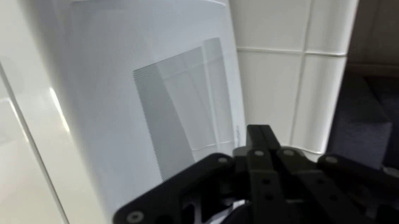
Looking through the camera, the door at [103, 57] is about 159 mm away.
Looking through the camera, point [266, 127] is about 161 mm away.
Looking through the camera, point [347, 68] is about 1141 mm away.
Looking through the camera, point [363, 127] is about 643 mm away.
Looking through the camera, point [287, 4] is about 346 mm away.
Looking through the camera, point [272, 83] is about 394 mm away.
